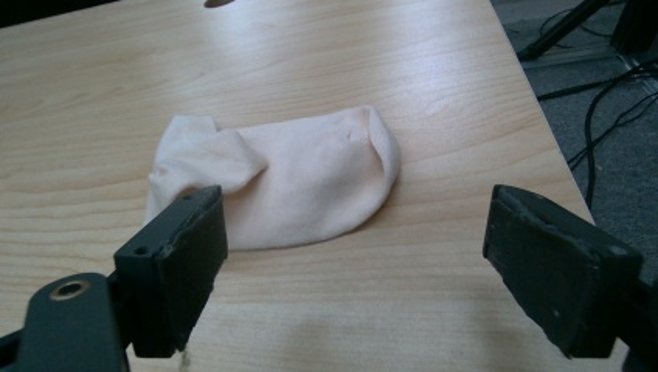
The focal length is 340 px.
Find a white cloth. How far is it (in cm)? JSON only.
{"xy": [304, 171], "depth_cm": 16.3}
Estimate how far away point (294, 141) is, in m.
0.181
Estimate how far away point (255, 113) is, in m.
0.212
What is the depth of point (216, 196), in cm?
9.4
